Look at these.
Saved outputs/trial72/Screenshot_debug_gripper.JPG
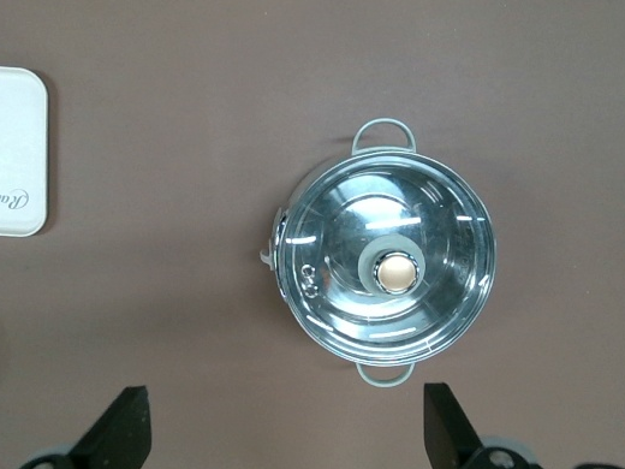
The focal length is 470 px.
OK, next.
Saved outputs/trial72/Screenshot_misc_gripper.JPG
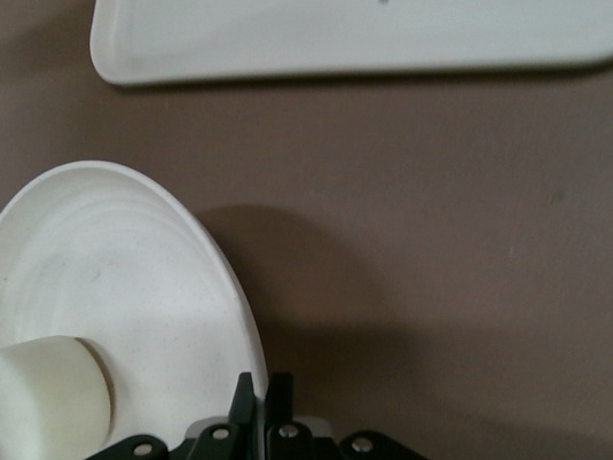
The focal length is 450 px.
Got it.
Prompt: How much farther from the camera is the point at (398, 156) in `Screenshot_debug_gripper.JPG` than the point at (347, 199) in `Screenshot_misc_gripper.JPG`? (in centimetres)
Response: 29.9 cm

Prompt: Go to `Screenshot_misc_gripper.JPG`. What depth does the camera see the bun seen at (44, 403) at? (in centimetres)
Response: 18.3 cm

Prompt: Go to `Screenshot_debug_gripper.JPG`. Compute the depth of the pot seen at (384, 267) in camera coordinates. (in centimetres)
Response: 46.1 cm

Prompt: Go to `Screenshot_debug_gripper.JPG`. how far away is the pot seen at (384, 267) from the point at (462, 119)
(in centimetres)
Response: 27.6 cm

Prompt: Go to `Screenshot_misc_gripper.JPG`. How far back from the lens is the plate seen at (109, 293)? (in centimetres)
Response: 20.7 cm

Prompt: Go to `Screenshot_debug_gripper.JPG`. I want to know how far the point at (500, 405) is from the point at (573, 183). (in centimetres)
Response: 33.5 cm

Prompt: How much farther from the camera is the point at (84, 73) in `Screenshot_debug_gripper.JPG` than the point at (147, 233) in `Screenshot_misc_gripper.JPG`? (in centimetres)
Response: 40.8 cm

